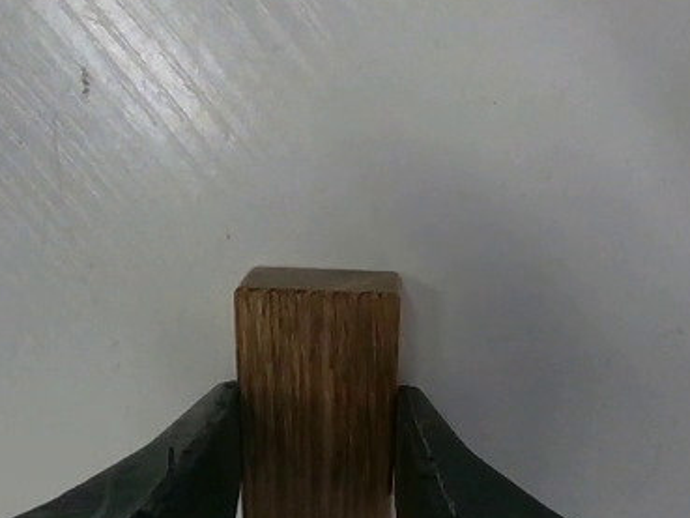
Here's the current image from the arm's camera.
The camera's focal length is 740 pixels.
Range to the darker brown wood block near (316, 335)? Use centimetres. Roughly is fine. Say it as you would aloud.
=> Thirteen centimetres.
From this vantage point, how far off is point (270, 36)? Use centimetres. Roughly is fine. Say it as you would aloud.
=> Thirteen centimetres.
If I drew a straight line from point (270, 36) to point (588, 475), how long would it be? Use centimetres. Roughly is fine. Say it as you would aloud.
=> Eleven centimetres.
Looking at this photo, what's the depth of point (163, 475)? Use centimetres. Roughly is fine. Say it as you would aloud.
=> Nine centimetres.
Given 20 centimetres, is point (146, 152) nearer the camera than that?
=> Yep.
